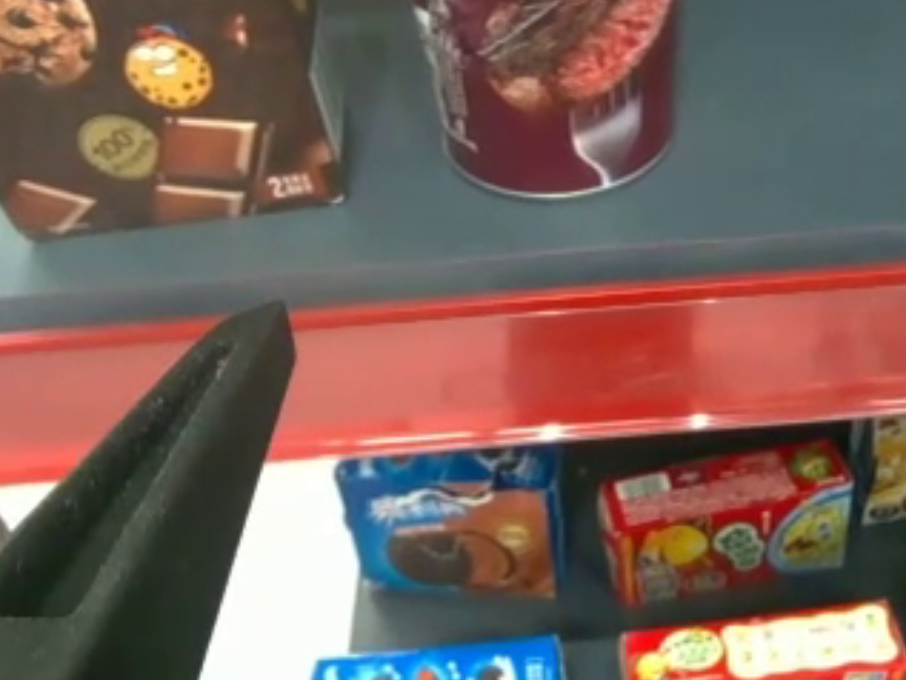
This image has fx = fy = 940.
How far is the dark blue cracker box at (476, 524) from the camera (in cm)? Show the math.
Physical span: about 14.0 cm
Endpoints: (349, 531), (557, 520)
Span in pixels = sqrt((557 - 349)^2 + (531 - 520)^2) = 208 px
Depth = focal length * physical span / span in pixels = 940 * 14.0 / 208 = 63.3 cm
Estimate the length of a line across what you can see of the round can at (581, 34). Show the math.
Physical span: about 6.3 cm
Endpoints: (421, 34), (675, 34)
Span in pixels = 675 - 421 = 254 px
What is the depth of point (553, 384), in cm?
24.3
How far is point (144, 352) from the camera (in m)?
0.236
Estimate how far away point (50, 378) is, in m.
0.237
